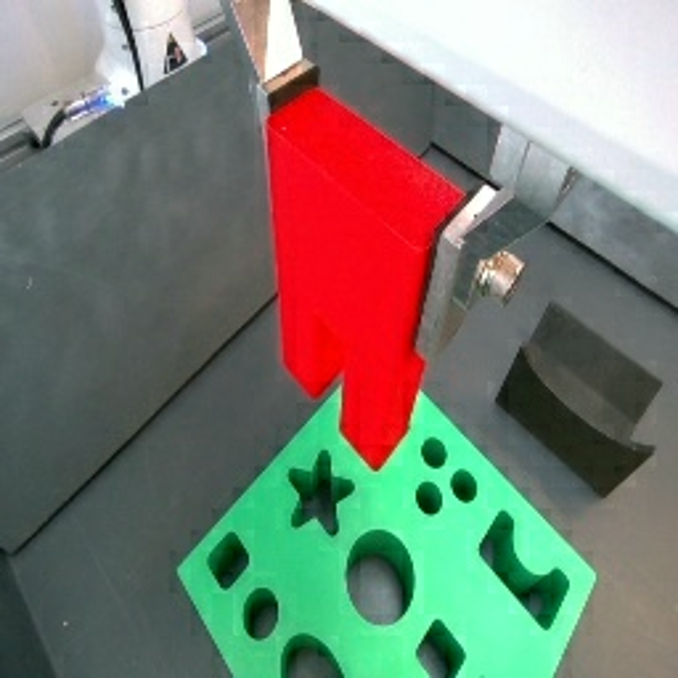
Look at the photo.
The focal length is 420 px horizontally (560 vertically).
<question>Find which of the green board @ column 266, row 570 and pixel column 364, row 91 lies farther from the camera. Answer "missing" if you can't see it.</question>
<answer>pixel column 364, row 91</answer>
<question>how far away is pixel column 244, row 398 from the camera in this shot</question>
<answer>43.9 centimeters</answer>
